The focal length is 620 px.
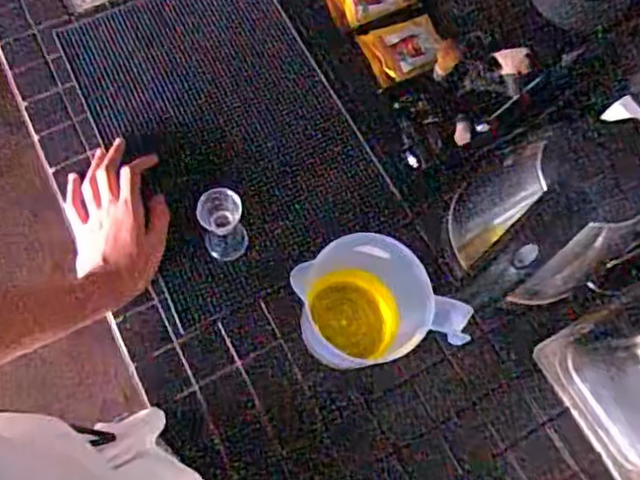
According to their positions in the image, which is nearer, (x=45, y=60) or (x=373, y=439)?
(x=373, y=439)

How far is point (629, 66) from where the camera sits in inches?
25.13

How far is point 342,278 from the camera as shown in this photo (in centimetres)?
65.5

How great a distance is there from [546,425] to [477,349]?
0.334ft

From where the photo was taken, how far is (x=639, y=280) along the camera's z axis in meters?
0.66

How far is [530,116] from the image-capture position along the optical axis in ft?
2.11

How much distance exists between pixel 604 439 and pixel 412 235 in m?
0.27

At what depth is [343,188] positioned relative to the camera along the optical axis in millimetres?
716

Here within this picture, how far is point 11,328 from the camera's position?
2.051ft

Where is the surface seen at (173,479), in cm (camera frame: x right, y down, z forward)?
(-12.8, 20.3, 56.0)

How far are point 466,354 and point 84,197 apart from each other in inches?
17.73

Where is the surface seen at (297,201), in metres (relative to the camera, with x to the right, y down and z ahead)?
(-0.028, -0.047, 0.720)

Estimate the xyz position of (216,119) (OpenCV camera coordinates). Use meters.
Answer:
(-0.127, -0.148, 0.741)

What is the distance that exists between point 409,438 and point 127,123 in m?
0.48

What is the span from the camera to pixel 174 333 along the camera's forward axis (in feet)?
2.21

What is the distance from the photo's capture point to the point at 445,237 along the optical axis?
2.278ft

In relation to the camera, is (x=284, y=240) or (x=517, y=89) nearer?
(x=517, y=89)

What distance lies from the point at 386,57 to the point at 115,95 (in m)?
0.34

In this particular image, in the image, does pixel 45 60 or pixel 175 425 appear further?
pixel 45 60

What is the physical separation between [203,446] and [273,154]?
0.32 m

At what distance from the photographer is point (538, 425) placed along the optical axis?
700 millimetres
